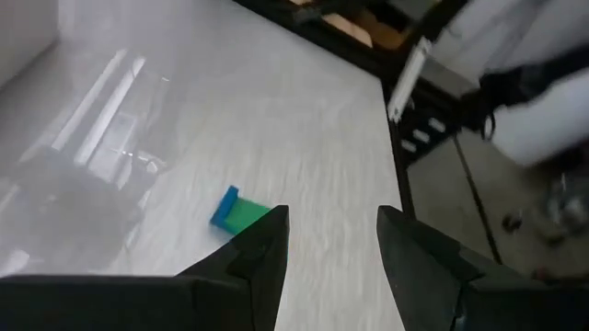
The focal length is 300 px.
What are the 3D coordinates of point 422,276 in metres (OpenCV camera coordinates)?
(0.030, 0.025, 0.070)

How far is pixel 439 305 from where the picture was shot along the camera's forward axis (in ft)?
0.208

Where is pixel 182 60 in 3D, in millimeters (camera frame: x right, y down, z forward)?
(-145, -138, 376)

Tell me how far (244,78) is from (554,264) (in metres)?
2.617

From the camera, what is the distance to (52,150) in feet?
0.819

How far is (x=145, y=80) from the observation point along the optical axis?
333mm

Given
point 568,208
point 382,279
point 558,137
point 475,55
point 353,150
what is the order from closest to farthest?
1. point 382,279
2. point 353,150
3. point 568,208
4. point 558,137
5. point 475,55

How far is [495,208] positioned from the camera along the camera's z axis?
6.994 ft

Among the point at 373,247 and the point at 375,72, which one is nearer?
the point at 373,247

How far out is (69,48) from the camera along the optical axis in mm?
308

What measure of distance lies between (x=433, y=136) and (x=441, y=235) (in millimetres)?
687

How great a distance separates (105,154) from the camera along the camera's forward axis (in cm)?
26.9

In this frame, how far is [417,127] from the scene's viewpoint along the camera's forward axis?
0.681 metres

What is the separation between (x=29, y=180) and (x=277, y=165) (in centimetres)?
22.6

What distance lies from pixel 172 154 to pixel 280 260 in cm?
24.6

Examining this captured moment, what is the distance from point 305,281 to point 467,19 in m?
3.072

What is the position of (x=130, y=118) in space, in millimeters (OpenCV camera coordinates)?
(-169, -51, 299)

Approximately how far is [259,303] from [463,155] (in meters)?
2.617

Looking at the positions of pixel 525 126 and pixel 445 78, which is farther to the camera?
pixel 445 78

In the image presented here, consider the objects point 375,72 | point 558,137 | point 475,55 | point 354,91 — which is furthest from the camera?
point 475,55

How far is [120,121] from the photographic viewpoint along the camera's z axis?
292mm

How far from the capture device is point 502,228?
2.028 metres

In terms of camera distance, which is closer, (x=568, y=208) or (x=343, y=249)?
(x=343, y=249)
